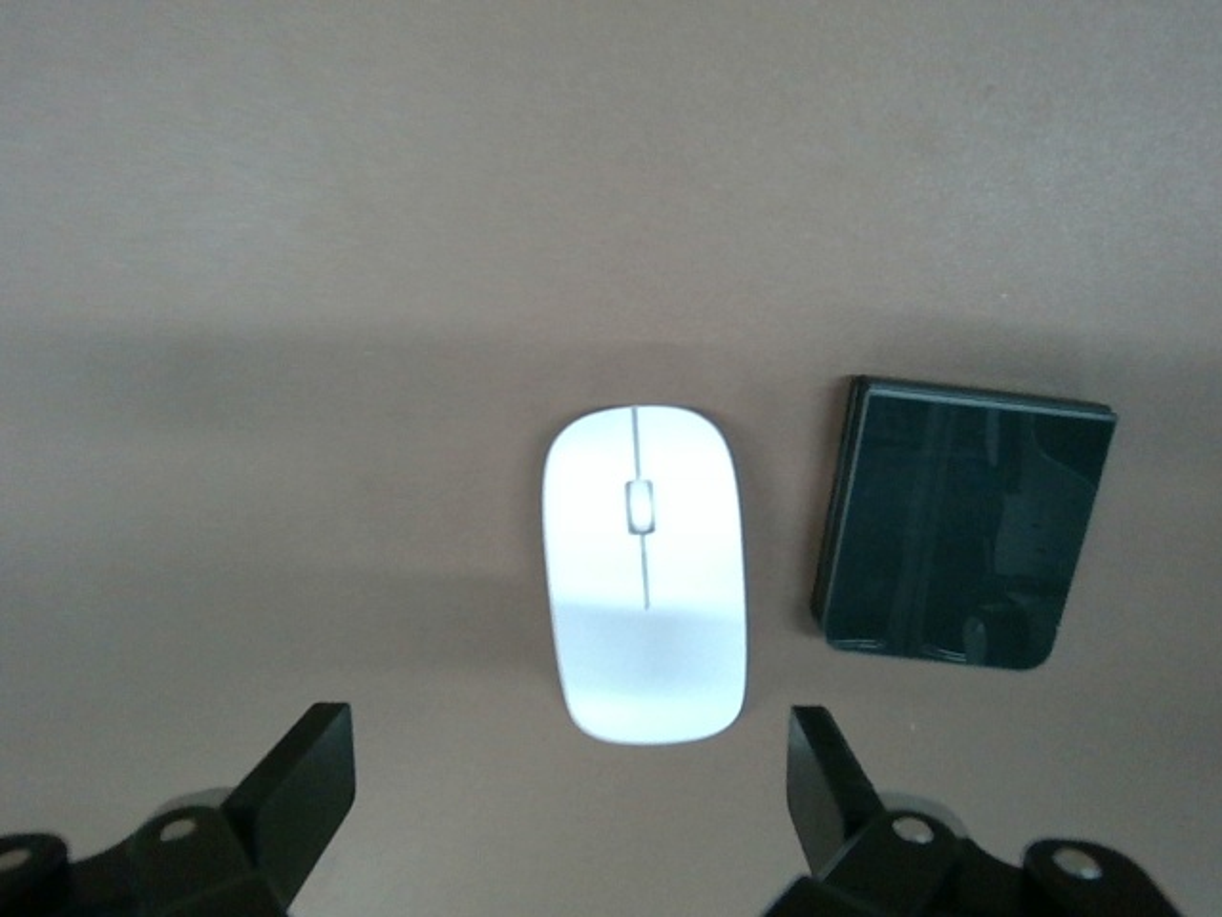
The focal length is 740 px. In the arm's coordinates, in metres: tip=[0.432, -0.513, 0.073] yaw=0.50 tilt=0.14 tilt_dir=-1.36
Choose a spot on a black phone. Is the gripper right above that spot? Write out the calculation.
Black phone: at (963, 520)
Going straight down, the gripper lands at: (591, 628)
Offset right in the image ≈ 0.110 m
Offset up in the image ≈ 0.031 m
Image right, in the arm's axes = (cos(yaw), sin(yaw)) = (cos(0.50), sin(0.50)) = (0.878, 0.479)
Image up, in the arm's axes = (-sin(yaw), cos(yaw)) = (-0.479, 0.878)
Move = offset right · image right + offset up · image up = 0.110 · (0.878, 0.479) + 0.031 · (-0.479, 0.878) = (0.082, 0.080) m
Goal = tip + move = (0.432, -0.513) + (0.082, 0.080) = (0.514, -0.433) m
Distance to move = √(0.082² + 0.080²) = 0.115 m
Lined up (within 0.02 m)? 0.115 ≥ 0.02, so no
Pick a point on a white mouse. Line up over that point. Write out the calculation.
White mouse: at (644, 574)
Going straight down, the gripper lands at: (591, 628)
Offset right in the image ≈ 0.016 m
Offset up in the image ≈ 0.017 m
Image right, in the arm's axes = (cos(yaw), sin(yaw)) = (cos(0.50), sin(0.50)) = (0.878, 0.479)
Image up, in the arm's axes = (-sin(yaw), cos(yaw)) = (-0.479, 0.878)
Move = offset right · image right + offset up · image up = 0.016 · (0.878, 0.479) + 0.017 · (-0.479, 0.878) = (0.006, 0.023) m
Goal = tip + move = (0.432, -0.513) + (0.006, 0.023) = (0.438, -0.490) m
Distance to move = √(0.006² + 0.023²) = 0.024 m
Lined up already (within 0.02 m)? 0.024 ≥ 0.02, so no
